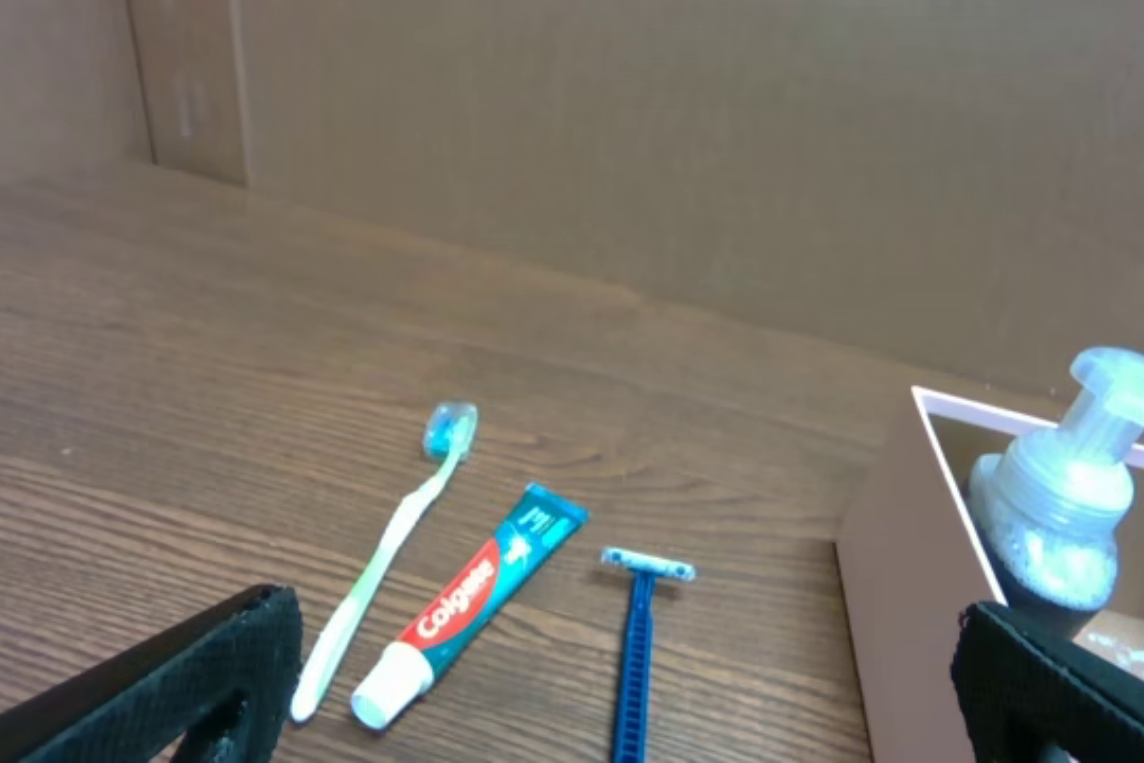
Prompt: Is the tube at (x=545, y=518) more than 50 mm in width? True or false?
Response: False.

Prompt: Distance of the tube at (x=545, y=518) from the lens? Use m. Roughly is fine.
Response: I'd estimate 0.34 m.

